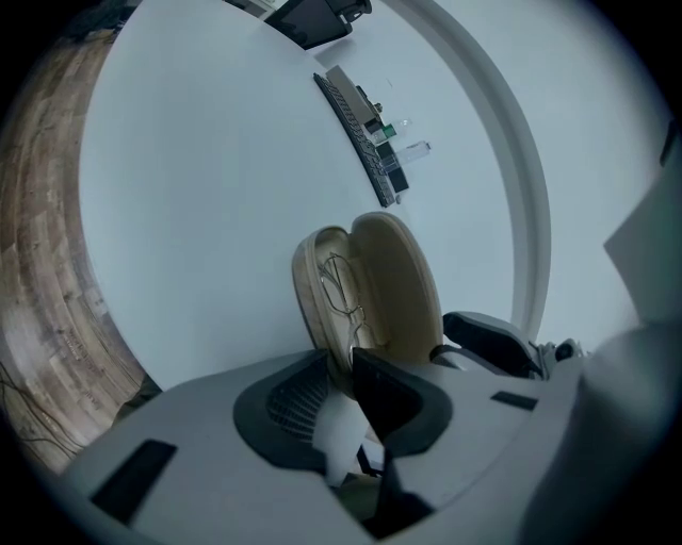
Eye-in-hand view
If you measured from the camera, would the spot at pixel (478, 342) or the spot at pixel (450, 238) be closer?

The spot at pixel (478, 342) sits closer.

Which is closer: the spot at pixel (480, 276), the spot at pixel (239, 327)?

That's the spot at pixel (239, 327).

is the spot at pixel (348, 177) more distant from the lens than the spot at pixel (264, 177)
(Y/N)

Y

